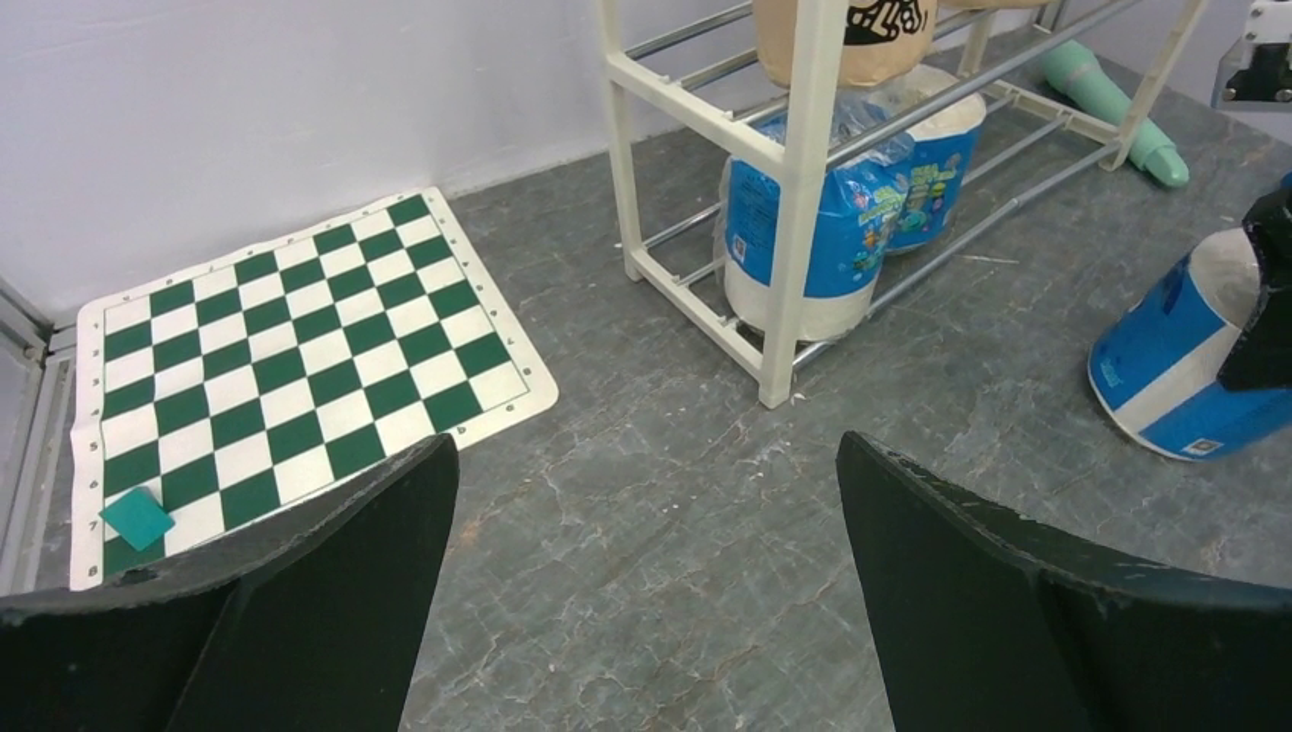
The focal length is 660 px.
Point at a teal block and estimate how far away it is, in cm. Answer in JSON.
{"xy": [136, 517], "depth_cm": 42.8}
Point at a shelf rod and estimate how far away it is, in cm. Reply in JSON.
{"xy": [643, 49], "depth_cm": 42.8}
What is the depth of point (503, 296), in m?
0.565
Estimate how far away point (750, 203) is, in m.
0.415
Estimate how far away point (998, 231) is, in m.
0.580
